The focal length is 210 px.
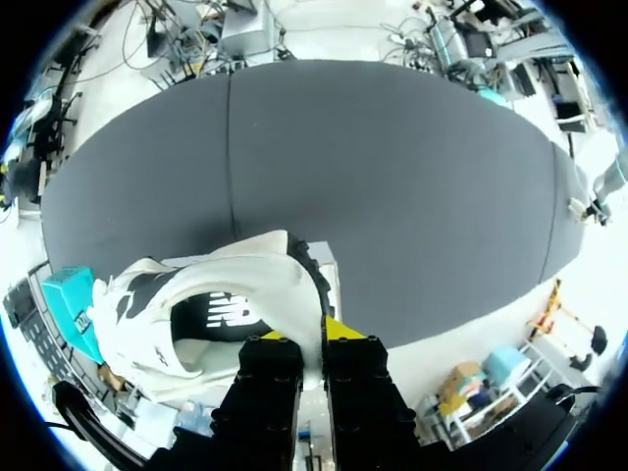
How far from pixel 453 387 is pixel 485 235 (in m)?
2.493

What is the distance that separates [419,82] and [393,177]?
0.776 feet

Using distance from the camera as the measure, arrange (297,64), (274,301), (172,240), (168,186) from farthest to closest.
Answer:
1. (172,240)
2. (168,186)
3. (297,64)
4. (274,301)

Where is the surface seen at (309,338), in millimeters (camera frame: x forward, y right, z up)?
(93, -2, -47)

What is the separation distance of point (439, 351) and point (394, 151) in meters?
2.092

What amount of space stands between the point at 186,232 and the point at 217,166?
5.77 inches

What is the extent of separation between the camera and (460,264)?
1.390 feet

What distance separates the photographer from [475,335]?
1.592 m

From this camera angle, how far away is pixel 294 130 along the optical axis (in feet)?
1.079

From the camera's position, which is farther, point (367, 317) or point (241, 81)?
point (367, 317)

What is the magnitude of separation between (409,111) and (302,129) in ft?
0.723

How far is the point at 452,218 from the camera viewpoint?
0.390 m

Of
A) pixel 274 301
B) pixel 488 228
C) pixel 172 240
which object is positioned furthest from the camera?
pixel 488 228

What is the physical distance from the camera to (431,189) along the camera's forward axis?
14.57 inches

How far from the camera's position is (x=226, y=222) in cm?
36.5

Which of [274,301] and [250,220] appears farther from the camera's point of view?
[250,220]

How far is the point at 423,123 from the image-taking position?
33.1 cm

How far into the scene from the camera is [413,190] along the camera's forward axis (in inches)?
14.54

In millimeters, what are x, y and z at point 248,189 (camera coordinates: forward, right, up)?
(352, -118, 91)

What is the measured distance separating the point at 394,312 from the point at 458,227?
9.92 inches

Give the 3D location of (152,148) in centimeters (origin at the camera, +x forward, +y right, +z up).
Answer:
(30.9, -34.6, 19.7)

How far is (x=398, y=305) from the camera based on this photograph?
43.8 cm
